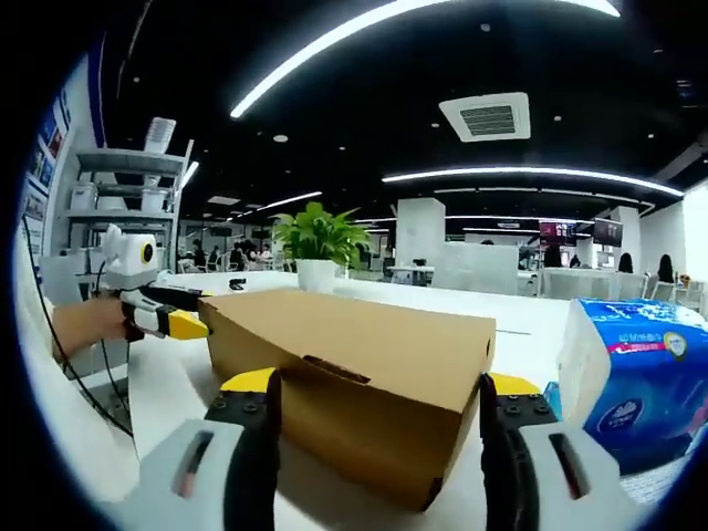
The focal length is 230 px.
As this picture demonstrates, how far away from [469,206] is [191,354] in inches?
225.12

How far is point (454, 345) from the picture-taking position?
130 mm

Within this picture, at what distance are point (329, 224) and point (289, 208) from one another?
4.941 meters

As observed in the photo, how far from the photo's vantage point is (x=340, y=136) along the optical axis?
2949mm

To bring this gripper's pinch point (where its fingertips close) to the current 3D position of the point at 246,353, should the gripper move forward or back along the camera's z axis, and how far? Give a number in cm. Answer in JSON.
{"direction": "forward", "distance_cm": 2.3}

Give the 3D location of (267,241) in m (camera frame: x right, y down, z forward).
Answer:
(-2.542, -0.667, 5.200)

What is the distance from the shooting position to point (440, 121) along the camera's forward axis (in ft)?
7.848

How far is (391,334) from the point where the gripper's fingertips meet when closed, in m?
0.027

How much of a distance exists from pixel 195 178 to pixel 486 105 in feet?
17.643

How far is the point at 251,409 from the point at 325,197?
17.649 feet

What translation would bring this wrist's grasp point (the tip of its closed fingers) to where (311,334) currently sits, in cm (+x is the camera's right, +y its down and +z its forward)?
(-5.1, -1.3, 1.7)

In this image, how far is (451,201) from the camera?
522.0cm

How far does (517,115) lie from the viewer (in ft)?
5.591

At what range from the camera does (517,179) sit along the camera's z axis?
12.404 feet

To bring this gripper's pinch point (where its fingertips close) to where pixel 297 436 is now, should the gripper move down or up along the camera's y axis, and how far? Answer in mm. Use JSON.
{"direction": "down", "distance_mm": 63}

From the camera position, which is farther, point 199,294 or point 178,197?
point 178,197

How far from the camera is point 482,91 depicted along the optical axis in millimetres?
1576

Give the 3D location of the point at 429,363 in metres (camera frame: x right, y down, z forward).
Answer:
(0.029, 0.047, 0.108)

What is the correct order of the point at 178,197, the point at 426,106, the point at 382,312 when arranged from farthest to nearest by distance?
the point at 426,106 > the point at 178,197 > the point at 382,312

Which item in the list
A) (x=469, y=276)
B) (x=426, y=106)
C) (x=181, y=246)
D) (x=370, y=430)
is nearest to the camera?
(x=370, y=430)

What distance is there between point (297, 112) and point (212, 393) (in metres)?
3.095

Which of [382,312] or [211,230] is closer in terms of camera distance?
[382,312]

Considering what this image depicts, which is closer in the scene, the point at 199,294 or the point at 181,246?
the point at 199,294

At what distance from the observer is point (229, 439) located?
0.155ft

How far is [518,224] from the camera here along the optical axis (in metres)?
4.658

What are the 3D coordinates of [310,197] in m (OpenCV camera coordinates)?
(-1.419, -1.642, 5.021)

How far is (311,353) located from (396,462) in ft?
0.240
